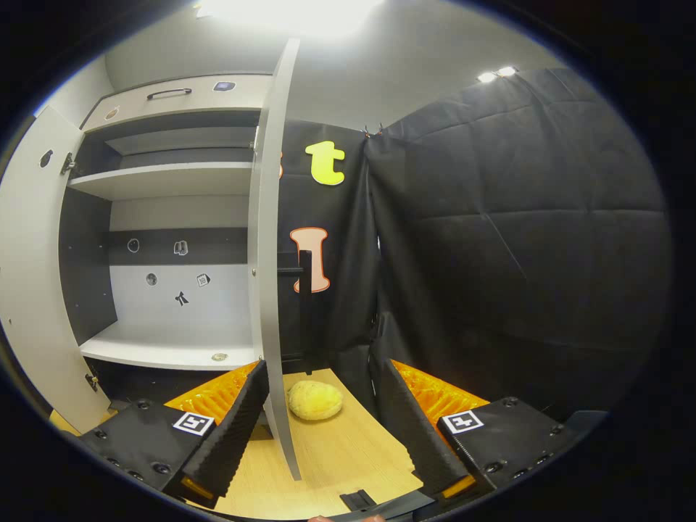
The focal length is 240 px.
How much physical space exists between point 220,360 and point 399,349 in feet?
2.72

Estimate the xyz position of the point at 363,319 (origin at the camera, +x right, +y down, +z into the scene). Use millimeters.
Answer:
(80, 321, 1100)

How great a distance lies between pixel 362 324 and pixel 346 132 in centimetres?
115.7

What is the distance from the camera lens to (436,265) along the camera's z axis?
0.80 m

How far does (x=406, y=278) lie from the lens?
37.70 inches

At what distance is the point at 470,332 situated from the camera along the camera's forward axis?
0.67 metres

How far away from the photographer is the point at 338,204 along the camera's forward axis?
3.522 feet

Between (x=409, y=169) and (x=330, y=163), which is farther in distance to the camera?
(x=330, y=163)

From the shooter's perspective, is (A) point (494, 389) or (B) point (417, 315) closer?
(A) point (494, 389)

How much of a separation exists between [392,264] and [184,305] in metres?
0.85

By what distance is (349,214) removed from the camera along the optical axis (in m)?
1.12

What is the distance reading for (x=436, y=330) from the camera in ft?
2.68

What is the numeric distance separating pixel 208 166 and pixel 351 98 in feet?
4.10

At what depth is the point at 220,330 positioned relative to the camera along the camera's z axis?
25.70 inches

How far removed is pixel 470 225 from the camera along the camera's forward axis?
65.4cm

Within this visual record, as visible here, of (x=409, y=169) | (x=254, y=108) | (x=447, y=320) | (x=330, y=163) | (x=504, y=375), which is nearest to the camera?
(x=254, y=108)

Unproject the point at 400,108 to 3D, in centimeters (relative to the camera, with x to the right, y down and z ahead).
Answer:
(34.4, -104.0, 110.1)

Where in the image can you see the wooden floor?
(338, 457)
